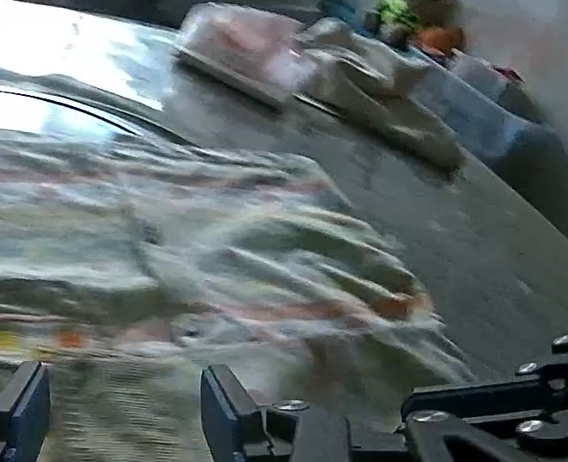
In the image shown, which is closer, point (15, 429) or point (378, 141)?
point (15, 429)

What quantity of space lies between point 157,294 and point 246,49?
368 millimetres

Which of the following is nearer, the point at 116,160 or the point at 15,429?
the point at 15,429

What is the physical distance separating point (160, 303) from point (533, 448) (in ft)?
0.594

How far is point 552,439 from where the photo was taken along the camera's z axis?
17.1 centimetres

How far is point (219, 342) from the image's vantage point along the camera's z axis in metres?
0.283

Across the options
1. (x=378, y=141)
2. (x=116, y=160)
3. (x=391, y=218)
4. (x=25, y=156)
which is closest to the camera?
(x=25, y=156)

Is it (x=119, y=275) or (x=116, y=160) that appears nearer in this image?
(x=119, y=275)

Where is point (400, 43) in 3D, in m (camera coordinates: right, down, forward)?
(0.428, -0.639, 2.149)

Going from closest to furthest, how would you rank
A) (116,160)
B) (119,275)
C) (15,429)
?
1. (15,429)
2. (119,275)
3. (116,160)

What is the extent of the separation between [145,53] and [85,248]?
0.344 metres

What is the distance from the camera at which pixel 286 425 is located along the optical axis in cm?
11.0

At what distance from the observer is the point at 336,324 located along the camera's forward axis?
34.1 cm

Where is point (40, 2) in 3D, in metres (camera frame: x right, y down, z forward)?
(-0.685, -0.673, 1.679)

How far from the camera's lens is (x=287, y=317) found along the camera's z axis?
328mm

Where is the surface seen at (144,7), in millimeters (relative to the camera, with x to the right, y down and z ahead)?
(-437, -739, 1984)

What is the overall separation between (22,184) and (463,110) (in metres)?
1.642

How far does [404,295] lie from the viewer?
0.391m

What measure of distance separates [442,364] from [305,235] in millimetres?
122

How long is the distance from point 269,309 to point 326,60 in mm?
439

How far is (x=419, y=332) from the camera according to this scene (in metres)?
0.346

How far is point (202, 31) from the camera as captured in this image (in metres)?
0.608

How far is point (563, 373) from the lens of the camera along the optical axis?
0.215m
